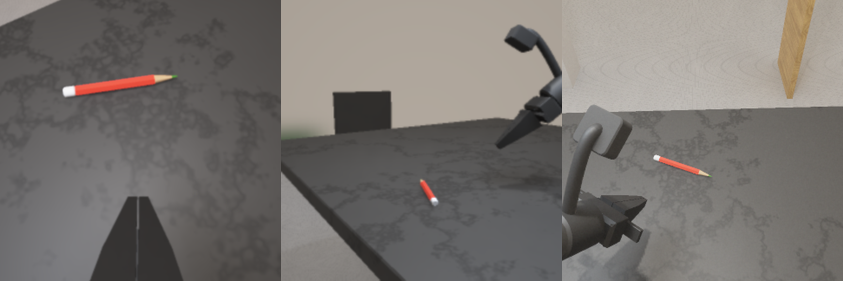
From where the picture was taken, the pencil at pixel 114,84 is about 259 mm away.
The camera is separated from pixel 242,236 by 221 mm.
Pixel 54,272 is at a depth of 217 mm.
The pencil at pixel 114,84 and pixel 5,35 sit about 149 mm from each other.
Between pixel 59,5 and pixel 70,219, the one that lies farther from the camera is pixel 59,5.
